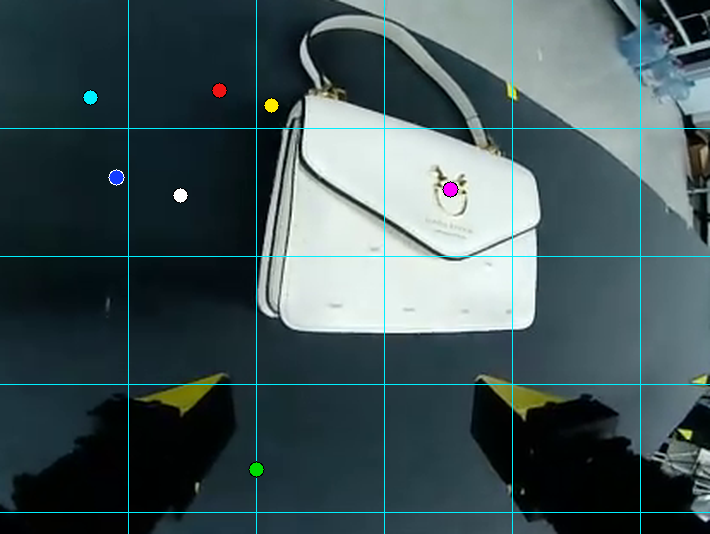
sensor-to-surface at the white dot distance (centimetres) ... 21
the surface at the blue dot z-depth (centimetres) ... 19
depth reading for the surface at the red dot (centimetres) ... 21
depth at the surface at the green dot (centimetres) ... 24
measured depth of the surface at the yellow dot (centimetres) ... 23
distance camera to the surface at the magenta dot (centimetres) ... 22
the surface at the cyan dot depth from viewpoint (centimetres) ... 17
